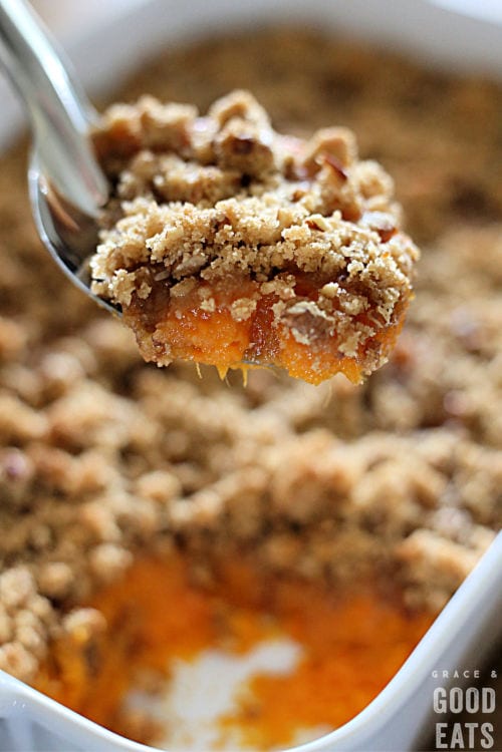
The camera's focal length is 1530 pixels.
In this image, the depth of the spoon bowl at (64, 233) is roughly 12.6 in.
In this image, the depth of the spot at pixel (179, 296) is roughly 11.3 in.
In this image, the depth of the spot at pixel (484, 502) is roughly 13.2 in.
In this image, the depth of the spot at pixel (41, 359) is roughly 14.4 in.
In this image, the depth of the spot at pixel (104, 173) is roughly 13.1 in.
